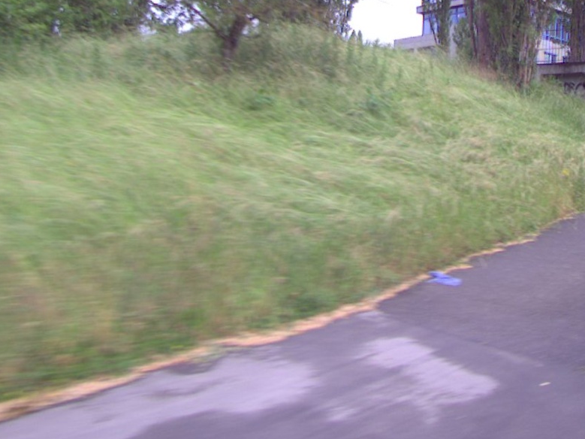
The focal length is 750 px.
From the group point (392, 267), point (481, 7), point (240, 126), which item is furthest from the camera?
point (481, 7)

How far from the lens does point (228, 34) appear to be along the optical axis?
43.2 ft

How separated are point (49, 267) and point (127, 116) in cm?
578

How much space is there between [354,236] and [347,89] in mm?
6905

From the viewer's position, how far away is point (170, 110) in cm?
1089

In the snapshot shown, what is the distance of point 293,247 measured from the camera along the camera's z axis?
6475mm

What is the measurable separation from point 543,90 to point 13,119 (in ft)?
57.8

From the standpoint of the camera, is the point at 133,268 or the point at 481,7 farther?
the point at 481,7

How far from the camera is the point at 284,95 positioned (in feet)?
41.3

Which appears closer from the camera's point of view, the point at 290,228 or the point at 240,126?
the point at 290,228

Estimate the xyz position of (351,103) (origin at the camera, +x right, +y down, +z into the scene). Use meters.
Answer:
(1.00, -1.88, 12.40)

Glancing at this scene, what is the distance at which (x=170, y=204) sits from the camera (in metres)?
6.81

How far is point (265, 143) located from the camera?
9920 millimetres

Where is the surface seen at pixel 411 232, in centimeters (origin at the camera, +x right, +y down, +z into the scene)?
(121, 13, 755)

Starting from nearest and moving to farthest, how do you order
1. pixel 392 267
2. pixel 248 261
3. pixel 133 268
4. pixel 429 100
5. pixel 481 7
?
pixel 133 268, pixel 248 261, pixel 392 267, pixel 429 100, pixel 481 7

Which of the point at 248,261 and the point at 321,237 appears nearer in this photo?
the point at 248,261

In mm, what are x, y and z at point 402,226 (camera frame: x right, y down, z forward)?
(1130, 66, 7562)

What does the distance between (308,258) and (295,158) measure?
2.16 meters

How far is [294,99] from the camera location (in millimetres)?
12308

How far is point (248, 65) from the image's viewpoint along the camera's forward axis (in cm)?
1377

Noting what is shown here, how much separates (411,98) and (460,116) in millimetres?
1130

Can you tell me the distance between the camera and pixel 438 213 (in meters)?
8.17

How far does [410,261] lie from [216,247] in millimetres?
2284
